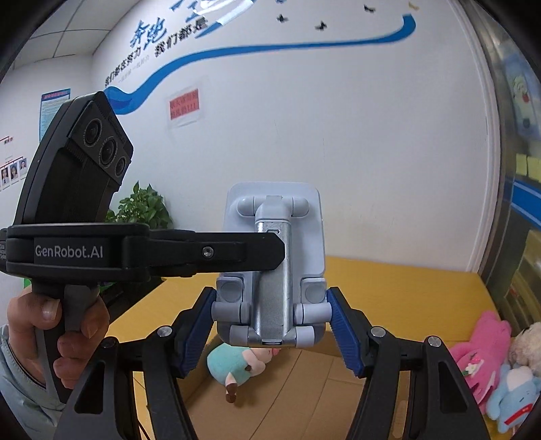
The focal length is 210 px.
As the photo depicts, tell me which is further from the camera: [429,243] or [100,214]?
[429,243]

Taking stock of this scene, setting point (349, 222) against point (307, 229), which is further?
point (349, 222)

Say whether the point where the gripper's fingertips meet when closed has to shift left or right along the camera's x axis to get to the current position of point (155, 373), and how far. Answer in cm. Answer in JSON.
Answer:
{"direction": "left", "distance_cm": 3.8}

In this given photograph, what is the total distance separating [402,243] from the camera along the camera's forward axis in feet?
2.326

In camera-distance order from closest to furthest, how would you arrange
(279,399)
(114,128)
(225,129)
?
(114,128)
(279,399)
(225,129)

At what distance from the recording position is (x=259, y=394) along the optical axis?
346 millimetres

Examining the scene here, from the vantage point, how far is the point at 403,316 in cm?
49.5

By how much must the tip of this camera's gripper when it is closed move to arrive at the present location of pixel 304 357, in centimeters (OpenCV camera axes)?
(7.7, 25.6, 30.2)

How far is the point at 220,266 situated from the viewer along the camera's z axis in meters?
0.085

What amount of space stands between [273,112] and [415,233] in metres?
0.729

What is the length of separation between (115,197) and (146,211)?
81.3 centimetres

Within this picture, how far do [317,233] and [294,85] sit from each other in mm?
757

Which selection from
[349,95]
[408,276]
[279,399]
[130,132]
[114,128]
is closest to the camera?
[114,128]

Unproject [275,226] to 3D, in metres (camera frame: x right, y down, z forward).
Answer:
(0.003, -0.005, 0.117)

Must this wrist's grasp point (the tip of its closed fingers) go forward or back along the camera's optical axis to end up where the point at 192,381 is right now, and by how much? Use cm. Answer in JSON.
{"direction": "forward", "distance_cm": 20.8}

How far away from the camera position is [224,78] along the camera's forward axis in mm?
717

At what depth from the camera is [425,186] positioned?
0.587m

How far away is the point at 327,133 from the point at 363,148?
0.140 m

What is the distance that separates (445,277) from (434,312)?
0.230 metres

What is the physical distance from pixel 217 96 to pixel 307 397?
1.103 metres

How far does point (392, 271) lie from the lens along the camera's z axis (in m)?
0.708

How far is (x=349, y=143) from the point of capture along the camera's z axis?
652 mm

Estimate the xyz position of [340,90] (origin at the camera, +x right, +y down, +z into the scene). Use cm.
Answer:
(24.5, -51.1, 57.8)

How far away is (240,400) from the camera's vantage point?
33.0 centimetres

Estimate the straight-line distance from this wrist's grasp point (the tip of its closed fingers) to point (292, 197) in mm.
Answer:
62

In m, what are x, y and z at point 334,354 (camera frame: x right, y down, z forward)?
(0.151, 0.285, 0.420)

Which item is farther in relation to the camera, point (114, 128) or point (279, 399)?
point (279, 399)
